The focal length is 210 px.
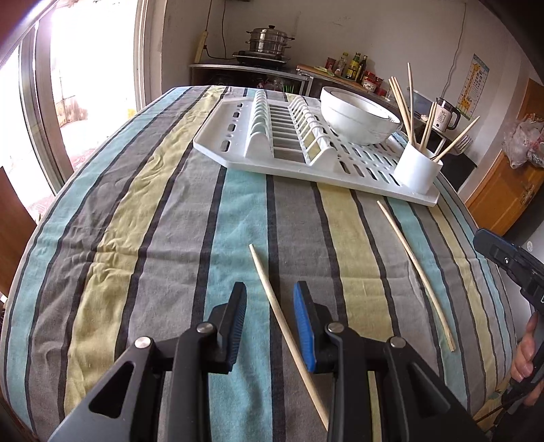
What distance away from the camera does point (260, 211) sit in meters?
0.189

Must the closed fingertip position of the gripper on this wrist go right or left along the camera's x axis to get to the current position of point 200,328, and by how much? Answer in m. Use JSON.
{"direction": "left", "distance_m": 0.028}

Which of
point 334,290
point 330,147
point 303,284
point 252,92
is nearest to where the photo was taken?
point 303,284

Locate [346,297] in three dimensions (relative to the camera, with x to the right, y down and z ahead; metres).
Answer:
(0.060, 0.049, 0.149)

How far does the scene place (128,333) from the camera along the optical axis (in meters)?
0.103

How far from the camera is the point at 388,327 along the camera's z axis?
13.6 centimetres

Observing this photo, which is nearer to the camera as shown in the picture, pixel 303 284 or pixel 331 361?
pixel 331 361

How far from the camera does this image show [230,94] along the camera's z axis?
0.415m

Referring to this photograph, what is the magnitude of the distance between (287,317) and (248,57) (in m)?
1.310

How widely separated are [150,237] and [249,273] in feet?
0.281

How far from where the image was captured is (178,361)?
0.057 m

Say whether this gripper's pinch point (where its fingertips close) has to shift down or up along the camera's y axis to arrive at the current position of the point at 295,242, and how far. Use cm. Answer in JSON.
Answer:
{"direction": "up", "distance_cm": 2.7}

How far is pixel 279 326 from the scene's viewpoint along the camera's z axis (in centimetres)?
12.8

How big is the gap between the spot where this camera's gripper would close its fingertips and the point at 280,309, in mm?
19

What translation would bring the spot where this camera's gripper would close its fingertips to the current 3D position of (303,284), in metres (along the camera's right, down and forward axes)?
(0.020, -0.006, -0.015)

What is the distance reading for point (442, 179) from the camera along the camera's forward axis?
376 millimetres

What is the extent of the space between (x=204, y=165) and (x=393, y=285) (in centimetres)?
23.1

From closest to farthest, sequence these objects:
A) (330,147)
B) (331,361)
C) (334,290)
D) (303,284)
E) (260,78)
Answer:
1. (331,361)
2. (303,284)
3. (334,290)
4. (330,147)
5. (260,78)

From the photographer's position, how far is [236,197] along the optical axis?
0.195 m

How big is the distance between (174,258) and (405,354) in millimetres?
153

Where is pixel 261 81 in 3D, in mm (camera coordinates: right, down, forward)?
(-43, -975, 1078)

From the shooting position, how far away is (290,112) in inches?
14.27

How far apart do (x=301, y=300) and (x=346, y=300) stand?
0.067 metres

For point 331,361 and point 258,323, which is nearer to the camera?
point 331,361

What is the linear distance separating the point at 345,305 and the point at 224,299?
0.291 ft

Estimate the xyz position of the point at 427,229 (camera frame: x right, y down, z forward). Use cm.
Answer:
(21.9, -0.6, 22.7)
